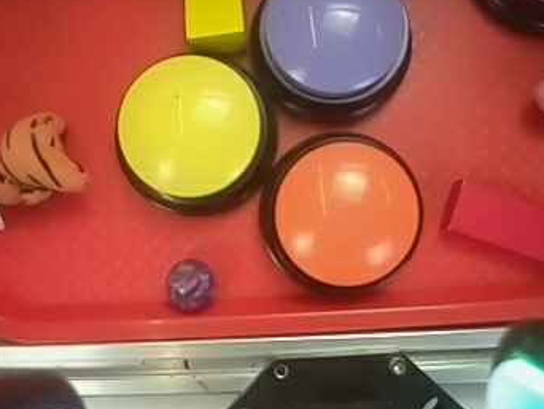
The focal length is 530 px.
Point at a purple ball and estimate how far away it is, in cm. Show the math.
Location: (191, 284)
Edge pixels: (190, 260), (190, 312)
Size in pixels = 312 - 260 = 52 px
True size: about 2.7 cm
Distance = focal length * true size / size in pixels = 530 * 2.7 / 52 = 27.5 cm
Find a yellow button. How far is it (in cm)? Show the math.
Location: (193, 124)
Edge pixels: (196, 54), (196, 214)
Size in pixels = 214 - 54 = 160 px
True size: about 7.9 cm
Distance = focal length * true size / size in pixels = 530 * 7.9 / 160 = 26.2 cm
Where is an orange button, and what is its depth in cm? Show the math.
Location: (342, 212)
Edge pixels: (284, 155), (398, 269)
Size in pixels = sqrt((398 - 284)^2 + (269 - 155)^2) = 161 px
True size: about 7.9 cm
Distance = focal length * true size / size in pixels = 530 * 7.9 / 161 = 26.0 cm
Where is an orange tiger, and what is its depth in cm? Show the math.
Location: (31, 158)
Edge pixels: (15, 122), (38, 202)
Size in pixels = sqrt((38 - 15)^2 + (202 - 122)^2) = 83 px
True size: about 4.0 cm
Distance = focal length * true size / size in pixels = 530 * 4.0 / 83 = 25.5 cm
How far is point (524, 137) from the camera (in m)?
0.283
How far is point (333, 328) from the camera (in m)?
0.269
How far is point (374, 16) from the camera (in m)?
0.256
